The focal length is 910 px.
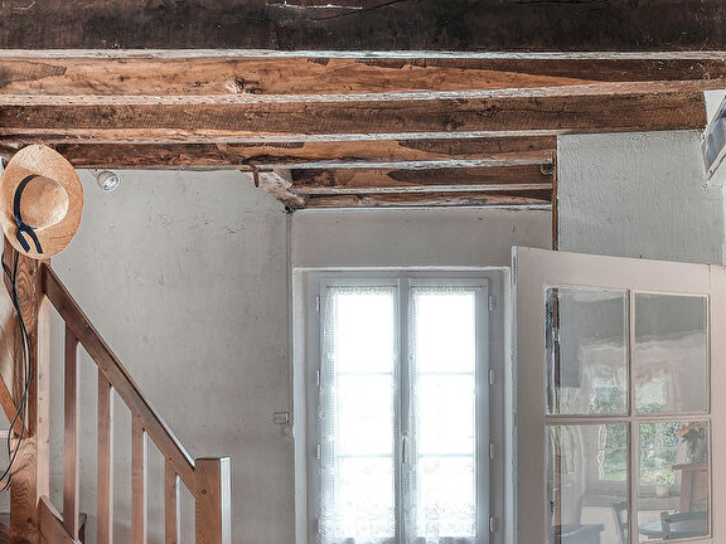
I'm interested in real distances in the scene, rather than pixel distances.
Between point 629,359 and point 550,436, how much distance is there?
400 millimetres

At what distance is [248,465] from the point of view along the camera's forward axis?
478 centimetres

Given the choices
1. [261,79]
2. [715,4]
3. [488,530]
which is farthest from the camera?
[488,530]

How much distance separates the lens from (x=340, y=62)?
128 inches

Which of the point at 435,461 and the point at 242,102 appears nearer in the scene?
the point at 242,102

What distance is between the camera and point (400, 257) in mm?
4996

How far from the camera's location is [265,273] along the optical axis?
4.92 m

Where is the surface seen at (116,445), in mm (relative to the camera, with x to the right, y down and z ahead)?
(-1248, 914, 4841)

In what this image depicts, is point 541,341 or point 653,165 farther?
point 653,165

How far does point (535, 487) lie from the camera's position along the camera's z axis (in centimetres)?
270

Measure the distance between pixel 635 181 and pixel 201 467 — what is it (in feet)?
6.85

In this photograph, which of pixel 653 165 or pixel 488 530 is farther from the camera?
pixel 488 530

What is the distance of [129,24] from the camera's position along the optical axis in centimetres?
292

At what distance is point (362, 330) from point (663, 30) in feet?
8.60

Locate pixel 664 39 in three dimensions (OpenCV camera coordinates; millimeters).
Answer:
(883, -662, 2688)

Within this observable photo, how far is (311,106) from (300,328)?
5.28 ft

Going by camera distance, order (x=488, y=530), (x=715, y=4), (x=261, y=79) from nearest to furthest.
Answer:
(x=715, y=4) < (x=261, y=79) < (x=488, y=530)

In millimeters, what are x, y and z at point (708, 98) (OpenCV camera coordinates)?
(1221, -600, 3205)

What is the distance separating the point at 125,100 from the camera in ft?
11.4

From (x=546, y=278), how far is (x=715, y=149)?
2.65 feet

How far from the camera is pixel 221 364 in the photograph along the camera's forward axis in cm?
489

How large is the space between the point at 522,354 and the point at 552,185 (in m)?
2.05

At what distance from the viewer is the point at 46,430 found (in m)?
3.93
